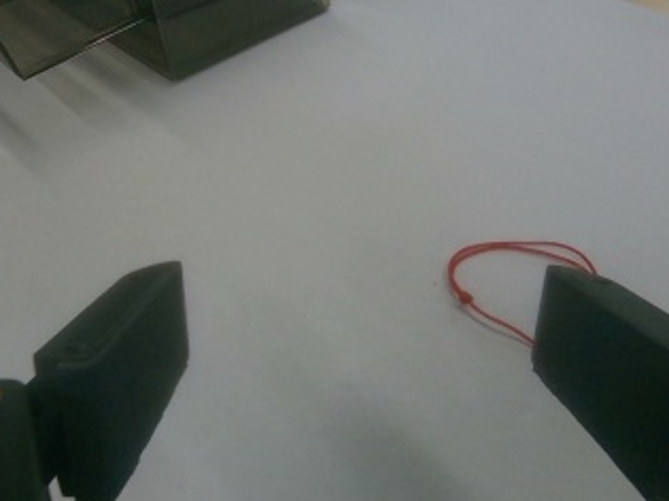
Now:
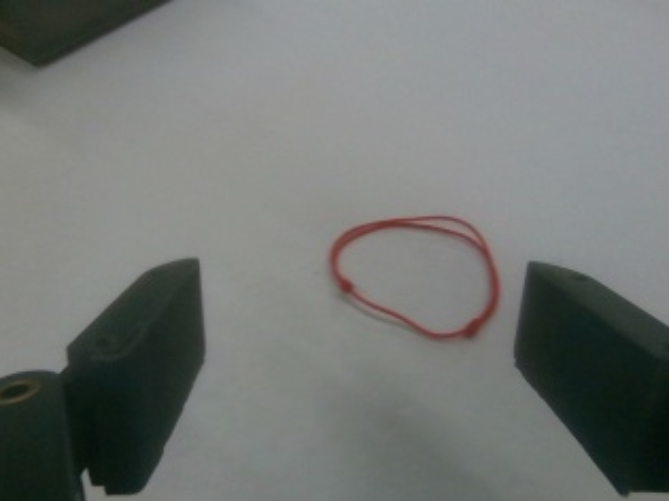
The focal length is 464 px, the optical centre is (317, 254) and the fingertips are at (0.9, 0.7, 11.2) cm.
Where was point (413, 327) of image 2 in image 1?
[527, 341]
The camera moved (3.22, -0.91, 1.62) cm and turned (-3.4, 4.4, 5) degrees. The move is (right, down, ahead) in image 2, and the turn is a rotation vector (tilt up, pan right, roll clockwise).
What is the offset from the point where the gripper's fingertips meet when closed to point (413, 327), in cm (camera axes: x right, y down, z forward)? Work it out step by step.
In image 1: (527, 341)
Lens distortion: small
With the camera's turn undone = (527, 341) rotated by (3.4, -4.4, -5) degrees = (489, 294)
Shift in x = 489 - 413 = 76 px
Pixels from centre = 489 - 317 = 172 px
Depth = (focal length * move right - pixels from centre * move ahead) / shift = (464 * 3.22 - 172 * 1.62) / 76 = (1494.08 - 278.64) / 76 = 1215.44 / 76 = 16.0 cm
Right of the camera = (x - centre x) * depth / focal length = (413 - 317) * 16.0 / 464 = 3.3 cm
Down from the camera = (y - centre y) * depth / focal length = (327 - 254) * 16.0 / 464 = 2.5 cm
Offset = (right, down, depth) - fingertips = (3.3, 2.5, 16.0) - (0.9, 0.7, 11.2) = (2.4, 1.8, 4.8) cm
Would the fingertips close on that exact spot? no
